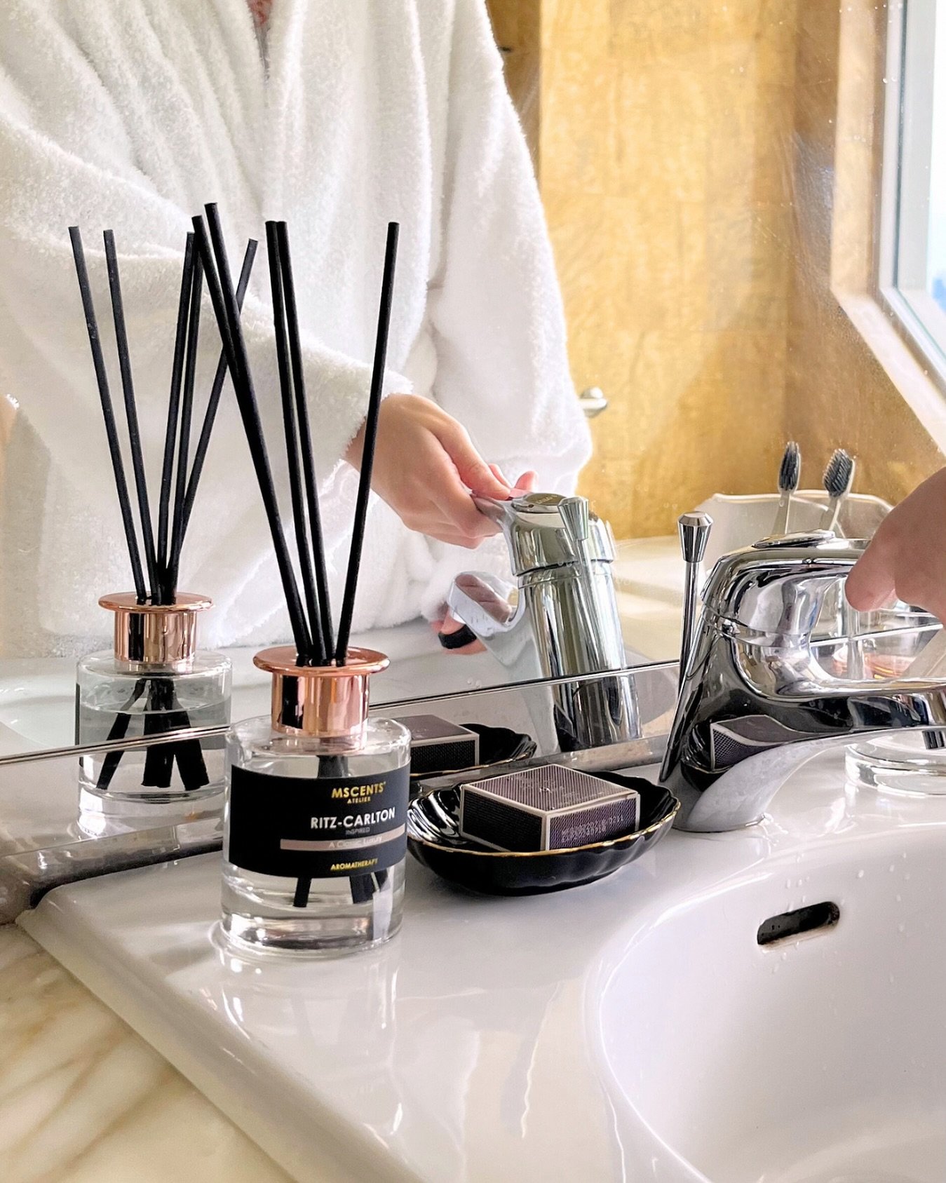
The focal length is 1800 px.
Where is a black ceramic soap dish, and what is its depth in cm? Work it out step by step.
Pixel: (530, 865)
Edges: (411, 853), (672, 825)
Apparent span = sqrt((672 - 411)**2 + (853 - 825)**2) = 262 px
Real span ~ 10.2 cm
Depth = focal length * real span / apparent span = 1800 * 10.2 / 262 = 70.1 cm
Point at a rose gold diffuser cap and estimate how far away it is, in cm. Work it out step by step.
Pixel: (320, 692)
Edges: (273, 690), (367, 695)
Apparent span = sqrt((367 - 273)**2 + (695 - 690)**2) = 94 px
Real span ~ 3.3 cm
Depth = focal length * real span / apparent span = 1800 * 3.3 / 94 = 63.2 cm
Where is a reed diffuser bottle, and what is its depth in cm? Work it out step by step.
Pixel: (318, 684)
Edges: (282, 222), (324, 950)
Apparent span = sqrt((324 - 282)**2 + (950 - 222)**2) = 729 px
Real span ~ 26.0 cm
Depth = focal length * real span / apparent span = 1800 * 26.0 / 729 = 64.2 cm
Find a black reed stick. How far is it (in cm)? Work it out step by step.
Pixel: (247, 400)
Edges: (208, 205), (301, 652)
Apparent span = sqrt((301 - 208)**2 + (652 - 205)**2) = 457 px
Real span ~ 16.3 cm
Depth = focal length * real span / apparent span = 1800 * 16.3 / 457 = 64.2 cm
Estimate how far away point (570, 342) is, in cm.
87.5
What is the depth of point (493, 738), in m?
0.844
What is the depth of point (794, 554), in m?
0.753
